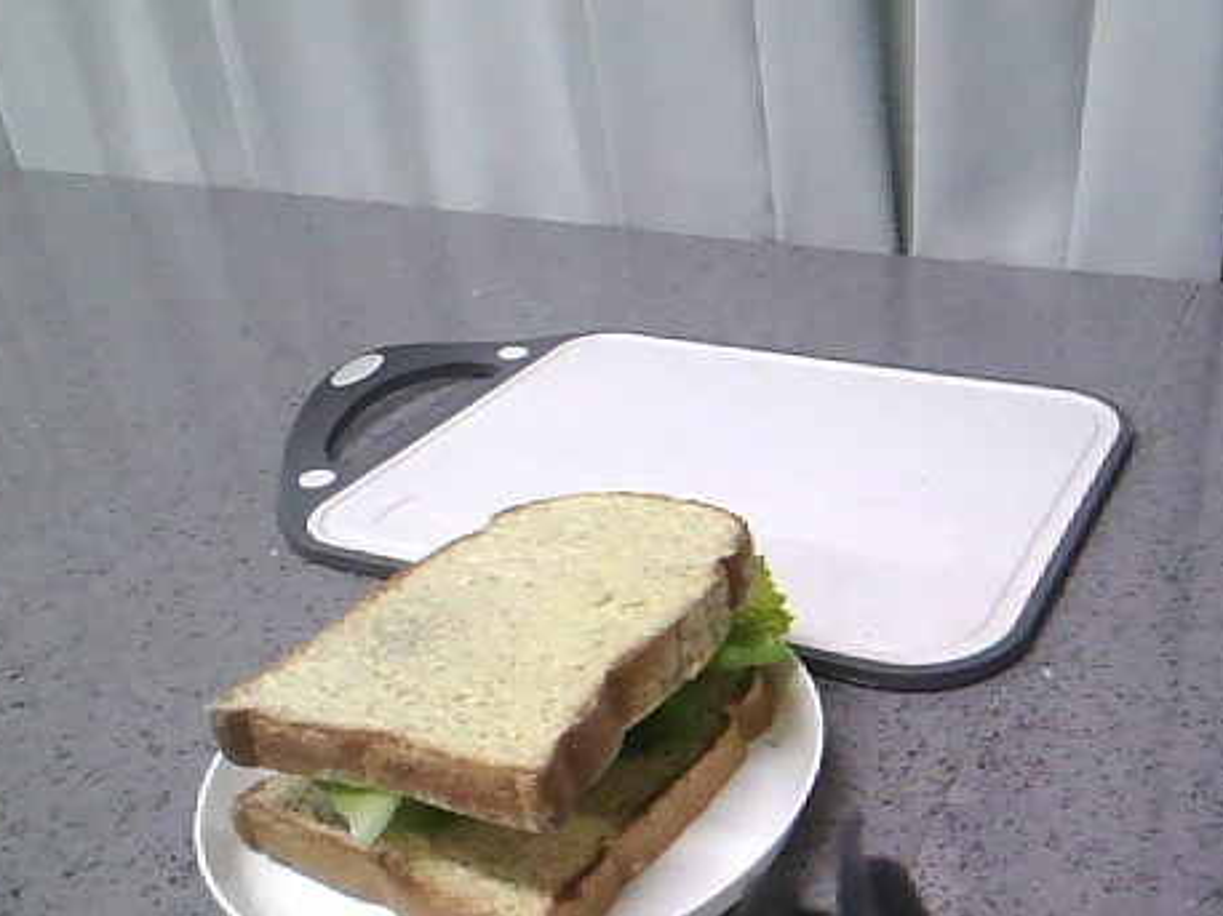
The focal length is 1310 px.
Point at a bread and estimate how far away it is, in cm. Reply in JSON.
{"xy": [484, 682], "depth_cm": 35.0}
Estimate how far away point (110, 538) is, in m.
0.559
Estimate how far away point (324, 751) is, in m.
0.344
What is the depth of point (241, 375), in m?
0.700
